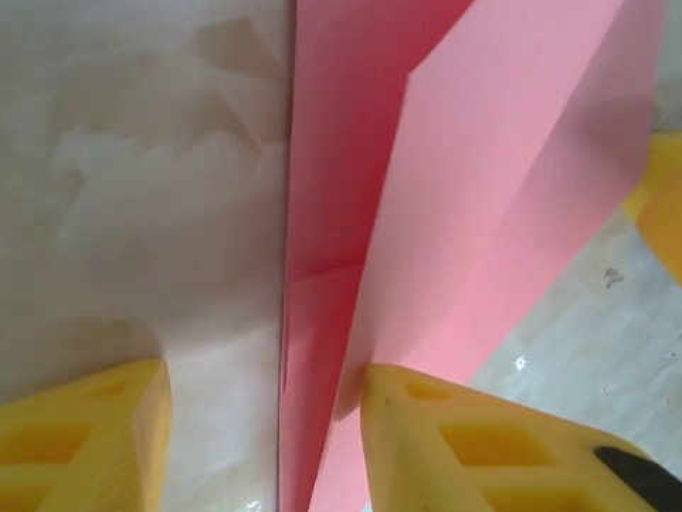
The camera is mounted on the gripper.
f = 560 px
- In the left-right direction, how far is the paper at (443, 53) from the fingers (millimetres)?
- Roughly 29 millimetres to the right for the paper at (443, 53).
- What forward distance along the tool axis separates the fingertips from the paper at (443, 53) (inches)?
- 1.0 inches.
